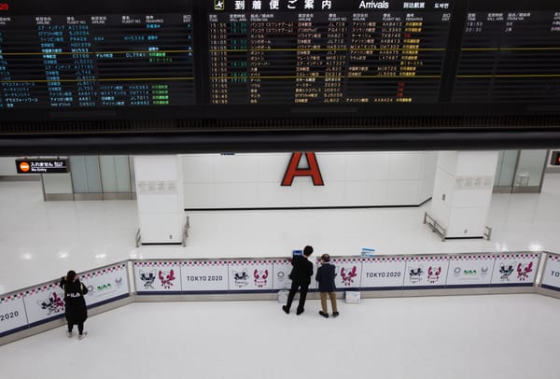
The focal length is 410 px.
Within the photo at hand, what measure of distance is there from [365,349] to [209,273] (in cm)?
307

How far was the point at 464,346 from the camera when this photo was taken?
21.8 feet

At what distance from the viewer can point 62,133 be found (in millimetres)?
4543

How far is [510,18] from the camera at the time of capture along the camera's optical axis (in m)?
4.34

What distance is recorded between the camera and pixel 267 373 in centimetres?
603

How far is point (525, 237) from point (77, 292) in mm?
10930

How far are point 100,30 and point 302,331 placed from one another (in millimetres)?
5422

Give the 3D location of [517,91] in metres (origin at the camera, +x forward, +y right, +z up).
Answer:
(4.63, 2.69, 1.11)

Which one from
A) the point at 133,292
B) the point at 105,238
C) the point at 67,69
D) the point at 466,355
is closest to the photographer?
the point at 67,69

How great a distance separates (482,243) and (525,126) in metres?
6.85

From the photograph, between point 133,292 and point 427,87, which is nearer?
point 427,87

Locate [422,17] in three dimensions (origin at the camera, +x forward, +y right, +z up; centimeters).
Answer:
(436, 152, 183)

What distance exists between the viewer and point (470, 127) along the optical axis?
4.79 meters

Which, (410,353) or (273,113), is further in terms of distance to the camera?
(410,353)

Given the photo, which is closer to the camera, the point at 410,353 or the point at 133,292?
the point at 410,353

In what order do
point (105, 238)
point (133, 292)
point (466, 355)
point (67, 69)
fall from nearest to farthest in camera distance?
point (67, 69) → point (466, 355) → point (133, 292) → point (105, 238)

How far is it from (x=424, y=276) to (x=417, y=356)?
1902mm

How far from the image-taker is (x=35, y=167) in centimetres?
863

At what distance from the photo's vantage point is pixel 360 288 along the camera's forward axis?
7.94 meters

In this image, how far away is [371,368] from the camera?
615cm

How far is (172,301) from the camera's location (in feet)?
25.6

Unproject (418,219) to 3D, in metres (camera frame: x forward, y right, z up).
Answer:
(12.35, 4.18, -0.92)

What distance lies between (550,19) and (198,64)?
12.4ft
